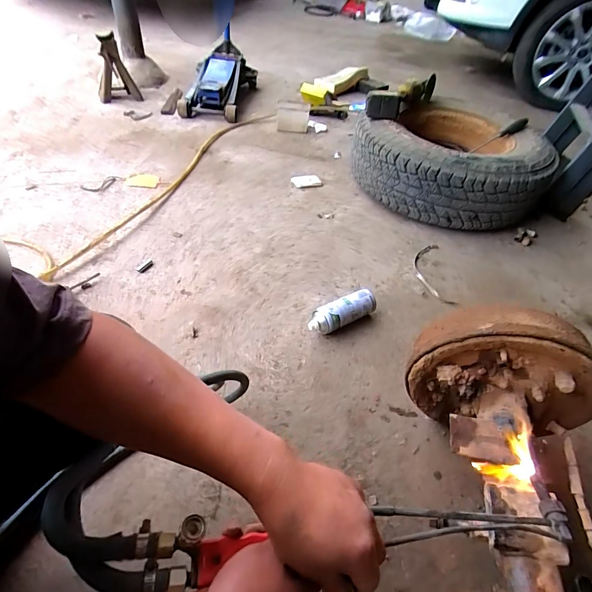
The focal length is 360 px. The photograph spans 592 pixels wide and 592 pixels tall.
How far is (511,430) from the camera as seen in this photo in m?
0.530

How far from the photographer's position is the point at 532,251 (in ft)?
3.757

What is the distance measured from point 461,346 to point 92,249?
0.949 metres

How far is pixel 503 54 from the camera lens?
76.00 inches

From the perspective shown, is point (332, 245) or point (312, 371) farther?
point (332, 245)

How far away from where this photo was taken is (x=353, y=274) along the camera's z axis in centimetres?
103.3

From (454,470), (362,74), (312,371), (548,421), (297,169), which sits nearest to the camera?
(548,421)

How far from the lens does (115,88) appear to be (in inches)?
67.11

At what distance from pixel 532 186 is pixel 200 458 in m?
1.170

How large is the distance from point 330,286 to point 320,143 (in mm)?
851

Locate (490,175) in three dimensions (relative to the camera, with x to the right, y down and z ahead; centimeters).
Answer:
(55.1, -34.2, 101.8)

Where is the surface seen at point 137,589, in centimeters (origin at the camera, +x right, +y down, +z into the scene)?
(-12.9, 23.8, 29.1)

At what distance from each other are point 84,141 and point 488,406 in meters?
1.616

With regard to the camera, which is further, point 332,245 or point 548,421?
point 332,245

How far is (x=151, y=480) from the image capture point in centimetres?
62.8

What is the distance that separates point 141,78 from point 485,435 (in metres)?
2.101

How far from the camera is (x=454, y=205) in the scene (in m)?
1.090

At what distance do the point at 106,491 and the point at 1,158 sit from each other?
1271 millimetres

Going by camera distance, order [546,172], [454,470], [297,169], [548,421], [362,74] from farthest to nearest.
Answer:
1. [362,74]
2. [297,169]
3. [546,172]
4. [454,470]
5. [548,421]

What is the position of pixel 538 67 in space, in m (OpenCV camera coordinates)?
(1.249, -1.181, 1.853)

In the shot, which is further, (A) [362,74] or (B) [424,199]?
(A) [362,74]

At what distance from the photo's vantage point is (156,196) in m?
1.205

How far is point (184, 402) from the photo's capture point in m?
0.306
